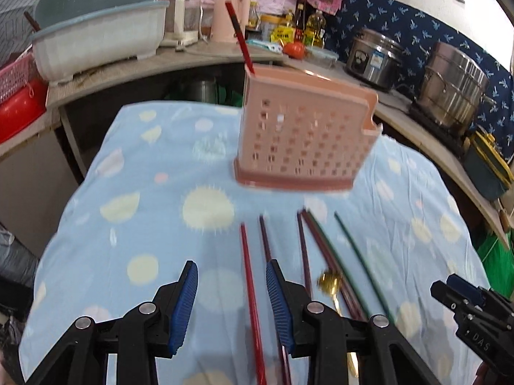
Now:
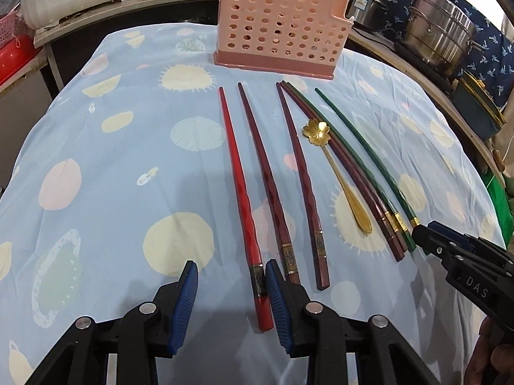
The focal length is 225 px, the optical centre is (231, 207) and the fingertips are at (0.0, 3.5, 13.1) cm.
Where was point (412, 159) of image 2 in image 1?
[416, 278]
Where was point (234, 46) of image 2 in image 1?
[256, 166]
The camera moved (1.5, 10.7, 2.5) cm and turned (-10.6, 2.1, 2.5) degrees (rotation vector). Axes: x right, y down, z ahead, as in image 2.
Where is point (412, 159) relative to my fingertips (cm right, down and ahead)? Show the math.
Same point in image 1: (416, 278)
Lens distortion: too large to triangulate
Depth by eye: about 21.3 cm
Right of the camera: about 23.3 cm
Down from the camera: about -6.1 cm
Offset = (right, down, depth) - fingertips = (23.3, -6.1, 21.3) - (0.0, 3.5, 13.1) = (23.3, -9.6, 8.2) cm
Would the fingertips close on that exact spot? no
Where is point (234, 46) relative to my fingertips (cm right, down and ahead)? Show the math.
Same point in image 1: (256, 166)
Lens distortion: too large to triangulate
Depth by eye: about 23.9 cm
Right of the camera: about 0.4 cm
Down from the camera: about -21.0 cm
Offset = (right, down, depth) - fingertips = (0.4, -21.0, 23.9) - (0.0, 3.5, 13.1) = (0.4, -24.5, 10.8) cm
Would the fingertips close on that exact spot? no
